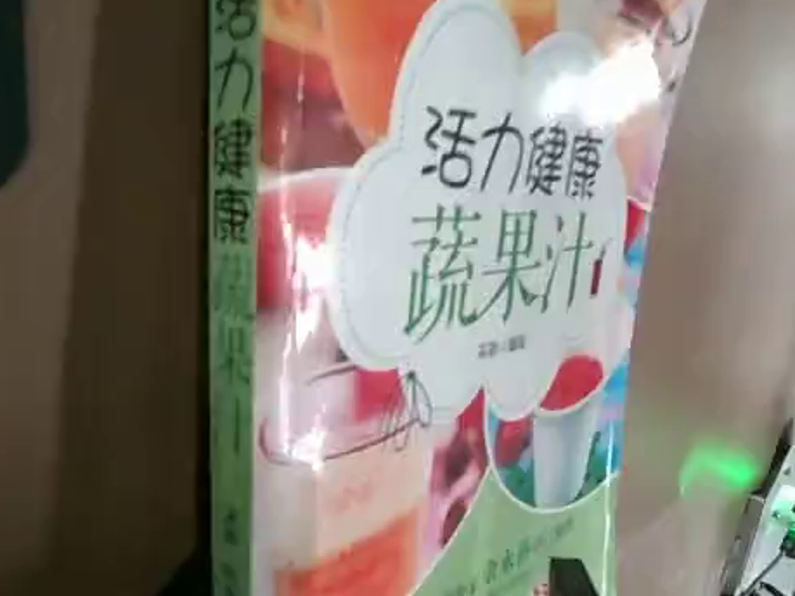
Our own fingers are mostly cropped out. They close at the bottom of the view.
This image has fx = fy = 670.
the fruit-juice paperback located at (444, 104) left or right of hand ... right
